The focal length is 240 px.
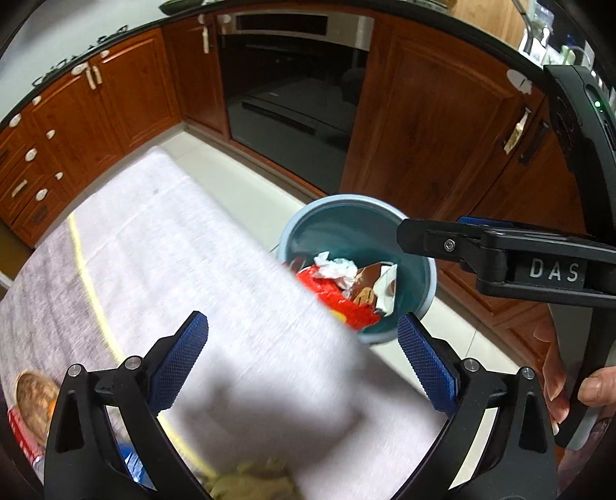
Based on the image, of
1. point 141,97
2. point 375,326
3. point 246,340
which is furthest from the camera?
point 141,97

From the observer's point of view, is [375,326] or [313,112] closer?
[375,326]

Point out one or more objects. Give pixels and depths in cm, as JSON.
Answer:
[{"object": "grey tablecloth", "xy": [173, 250], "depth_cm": 24.6}]

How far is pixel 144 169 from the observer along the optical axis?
0.32 metres

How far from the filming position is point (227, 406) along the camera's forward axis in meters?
0.17

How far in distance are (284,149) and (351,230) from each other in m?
0.52

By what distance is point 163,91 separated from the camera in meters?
0.92

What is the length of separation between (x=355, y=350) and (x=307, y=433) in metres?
0.09

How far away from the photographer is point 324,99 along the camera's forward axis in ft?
1.77

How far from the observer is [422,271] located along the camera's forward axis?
1.105 feet

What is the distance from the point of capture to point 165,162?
0.33 m

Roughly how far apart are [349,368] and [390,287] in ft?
0.73

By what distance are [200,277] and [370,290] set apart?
11.53 inches

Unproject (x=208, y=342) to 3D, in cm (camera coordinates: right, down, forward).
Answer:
(-8.7, 8.6, 19.7)

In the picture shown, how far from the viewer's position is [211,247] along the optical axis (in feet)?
0.82

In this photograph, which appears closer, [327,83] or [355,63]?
[355,63]

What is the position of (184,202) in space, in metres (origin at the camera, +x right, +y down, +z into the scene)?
(-0.156, -0.062, 0.284)

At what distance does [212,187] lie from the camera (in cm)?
98.8
